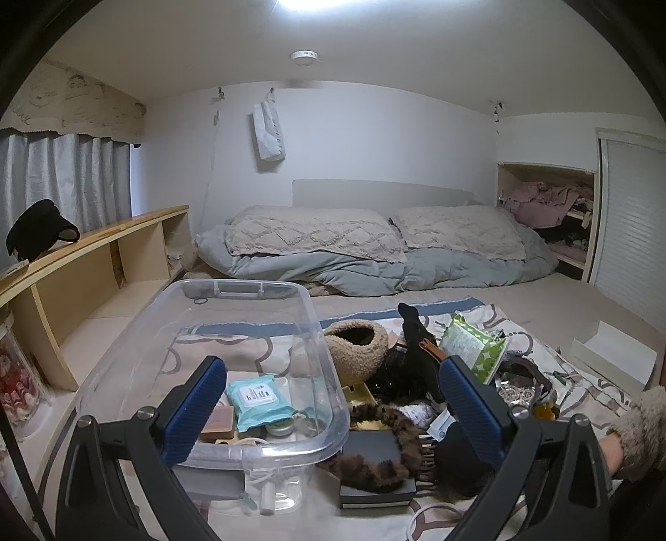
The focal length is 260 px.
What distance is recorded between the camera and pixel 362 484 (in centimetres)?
23.5

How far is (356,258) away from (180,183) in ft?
3.216

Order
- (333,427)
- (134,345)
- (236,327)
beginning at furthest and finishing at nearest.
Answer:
(236,327) > (134,345) > (333,427)

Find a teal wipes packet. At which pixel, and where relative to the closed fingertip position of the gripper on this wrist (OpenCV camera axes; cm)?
(256, 400), offset (-12.6, 16.0, 26.1)

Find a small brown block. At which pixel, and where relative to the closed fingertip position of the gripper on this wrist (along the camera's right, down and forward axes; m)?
(216, 420), offset (-0.186, 0.186, 0.216)

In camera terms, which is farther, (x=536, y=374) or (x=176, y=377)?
(x=176, y=377)

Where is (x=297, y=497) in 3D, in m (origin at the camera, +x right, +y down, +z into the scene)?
(-0.045, 0.291, 0.259)

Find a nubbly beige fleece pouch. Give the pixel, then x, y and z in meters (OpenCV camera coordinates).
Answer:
(358, 349), at (0.051, 0.115, 0.446)

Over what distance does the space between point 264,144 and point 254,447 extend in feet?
3.877

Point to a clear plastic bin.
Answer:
(266, 291)

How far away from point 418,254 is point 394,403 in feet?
2.291

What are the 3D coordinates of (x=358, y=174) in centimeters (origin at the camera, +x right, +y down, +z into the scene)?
(14.9, -58.4, 125.5)

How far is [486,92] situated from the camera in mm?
875

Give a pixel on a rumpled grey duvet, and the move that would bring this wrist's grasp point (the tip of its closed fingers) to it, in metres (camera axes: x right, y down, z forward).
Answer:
(374,270), offset (0.160, -0.089, 0.789)

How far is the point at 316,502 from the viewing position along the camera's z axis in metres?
0.250

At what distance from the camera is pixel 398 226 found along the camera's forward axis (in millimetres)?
1157

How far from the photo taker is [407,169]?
1290 mm

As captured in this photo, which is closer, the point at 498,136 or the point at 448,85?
the point at 448,85

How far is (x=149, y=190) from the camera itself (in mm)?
1045

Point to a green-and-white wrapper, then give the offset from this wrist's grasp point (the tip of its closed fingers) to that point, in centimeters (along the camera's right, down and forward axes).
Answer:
[470, 345], offset (27.4, 8.3, 30.6)

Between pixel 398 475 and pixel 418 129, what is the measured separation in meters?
1.543

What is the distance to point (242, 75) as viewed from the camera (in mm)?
854

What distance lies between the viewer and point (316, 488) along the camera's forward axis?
0.893 feet
